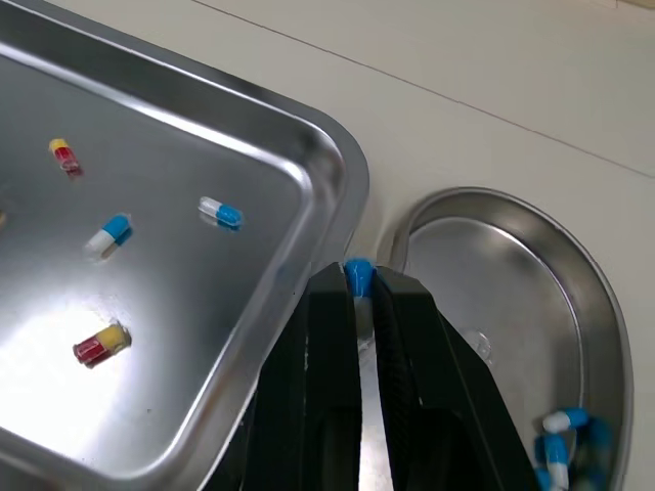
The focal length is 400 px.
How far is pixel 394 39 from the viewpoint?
294 millimetres

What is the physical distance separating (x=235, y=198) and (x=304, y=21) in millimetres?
167

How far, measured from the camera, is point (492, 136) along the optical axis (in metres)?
0.256

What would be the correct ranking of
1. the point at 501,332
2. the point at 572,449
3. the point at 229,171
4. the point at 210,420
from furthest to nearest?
the point at 229,171
the point at 501,332
the point at 572,449
the point at 210,420

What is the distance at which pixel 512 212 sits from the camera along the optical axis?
20.3 centimetres

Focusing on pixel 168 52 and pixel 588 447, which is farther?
pixel 168 52

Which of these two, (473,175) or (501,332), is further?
(473,175)

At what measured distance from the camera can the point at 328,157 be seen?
0.672ft

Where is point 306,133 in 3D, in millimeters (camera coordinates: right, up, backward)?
(-10, 61, -208)

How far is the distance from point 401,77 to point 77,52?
198 mm

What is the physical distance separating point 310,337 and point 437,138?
0.209 metres

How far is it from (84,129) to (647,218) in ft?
1.082

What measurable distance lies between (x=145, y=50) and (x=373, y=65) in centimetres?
14.4

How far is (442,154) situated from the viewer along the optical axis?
23.9cm

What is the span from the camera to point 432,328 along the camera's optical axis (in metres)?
0.072

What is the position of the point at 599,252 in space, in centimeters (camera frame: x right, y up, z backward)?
(15.4, -0.1, -22.0)

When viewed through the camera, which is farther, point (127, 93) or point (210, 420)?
point (127, 93)

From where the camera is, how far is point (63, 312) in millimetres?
161

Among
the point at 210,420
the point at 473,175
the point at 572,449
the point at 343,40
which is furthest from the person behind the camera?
the point at 343,40

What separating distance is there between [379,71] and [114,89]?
0.548 feet

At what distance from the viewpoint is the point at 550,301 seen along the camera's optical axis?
19.6cm

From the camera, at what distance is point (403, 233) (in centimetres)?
18.5

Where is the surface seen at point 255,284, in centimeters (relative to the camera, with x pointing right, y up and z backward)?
(-3.1, -1.6, -18.0)
